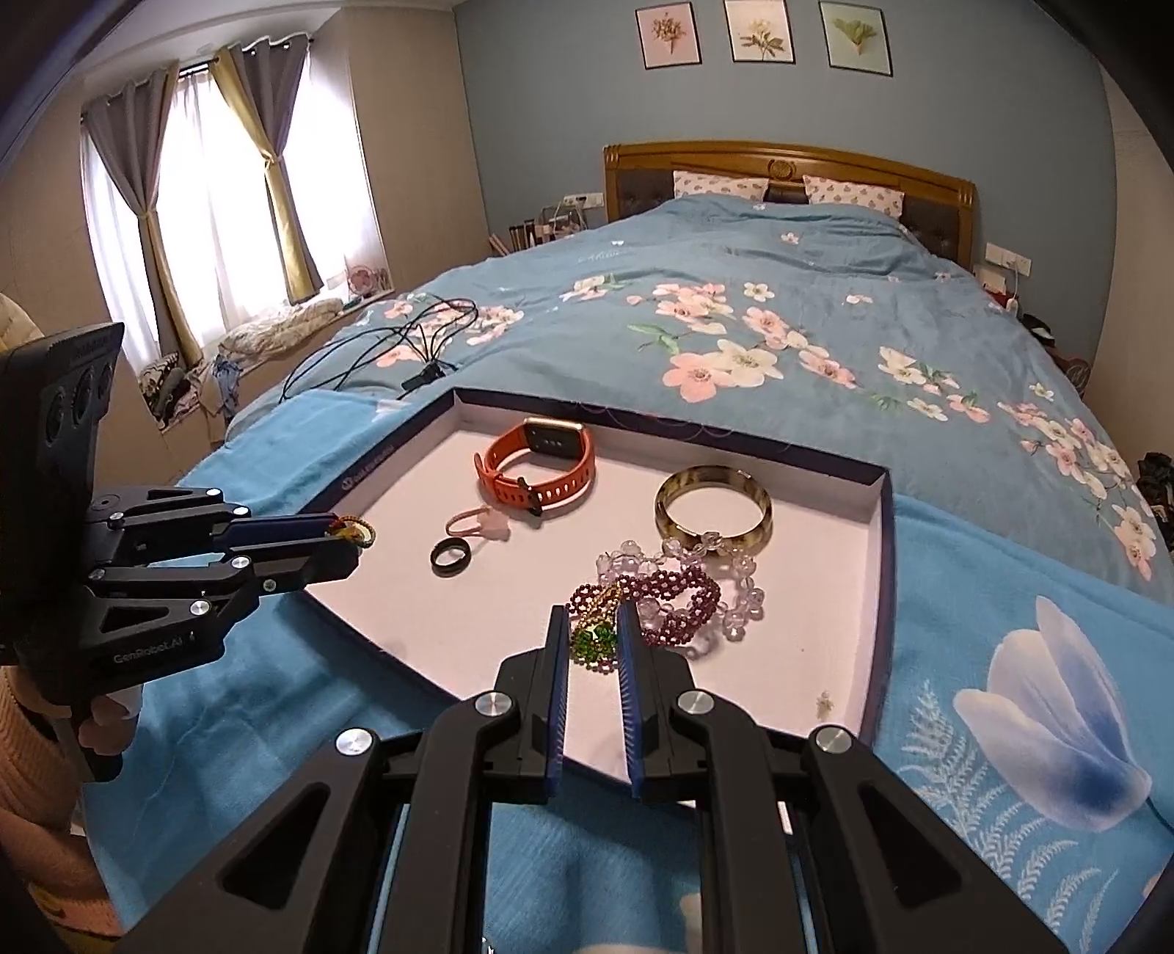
Determine whether the orange watch is narrower than 160 millimeters. Answer yes or no. Yes
Range to the tray, in millimetres? Just the number. 168
